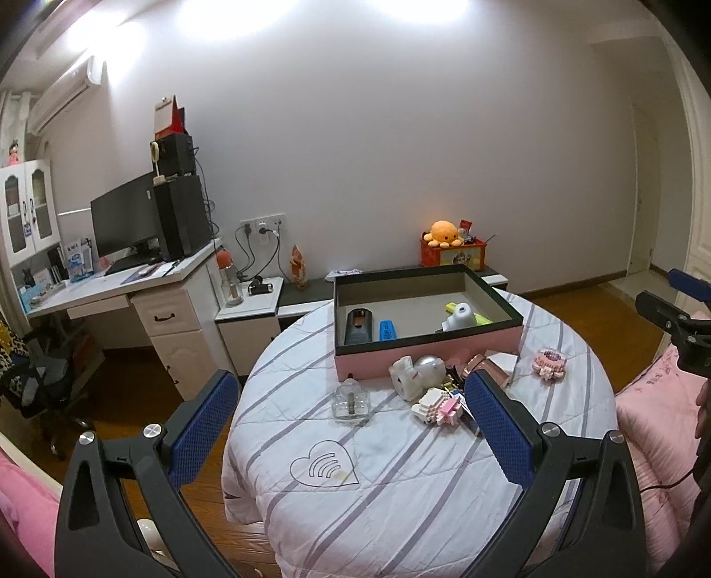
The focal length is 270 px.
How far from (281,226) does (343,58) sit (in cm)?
98.3

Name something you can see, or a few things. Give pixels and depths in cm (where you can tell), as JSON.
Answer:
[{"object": "pink box", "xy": [370, 362], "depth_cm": 34.5}, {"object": "low cabinet", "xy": [248, 307], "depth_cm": 119.9}, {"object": "white toy", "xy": [406, 383], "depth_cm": 30.1}, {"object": "white gadget", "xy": [460, 315], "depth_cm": 37.3}, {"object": "office chair", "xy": [34, 381]}, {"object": "round table", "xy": [399, 466], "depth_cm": 22.8}]

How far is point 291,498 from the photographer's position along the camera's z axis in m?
0.202

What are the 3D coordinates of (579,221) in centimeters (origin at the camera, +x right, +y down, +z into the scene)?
(184.1, -56.9, 155.0)

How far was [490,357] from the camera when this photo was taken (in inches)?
12.93

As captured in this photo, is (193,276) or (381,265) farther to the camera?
(381,265)

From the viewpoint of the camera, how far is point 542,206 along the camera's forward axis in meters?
1.481

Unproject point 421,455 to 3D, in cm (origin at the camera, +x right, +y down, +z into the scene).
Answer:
(7.4, 16.5, 23.6)

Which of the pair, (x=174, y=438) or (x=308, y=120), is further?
(x=308, y=120)

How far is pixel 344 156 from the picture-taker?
49.56 inches

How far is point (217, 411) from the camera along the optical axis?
8.4 cm

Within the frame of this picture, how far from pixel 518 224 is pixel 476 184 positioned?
1.426ft

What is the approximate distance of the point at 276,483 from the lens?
0.713 feet

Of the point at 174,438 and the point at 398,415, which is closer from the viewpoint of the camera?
the point at 174,438

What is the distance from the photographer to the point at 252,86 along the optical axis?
103.5 centimetres

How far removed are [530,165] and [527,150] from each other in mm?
104

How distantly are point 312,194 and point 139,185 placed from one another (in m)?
0.937

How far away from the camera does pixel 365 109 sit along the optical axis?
116.3 centimetres
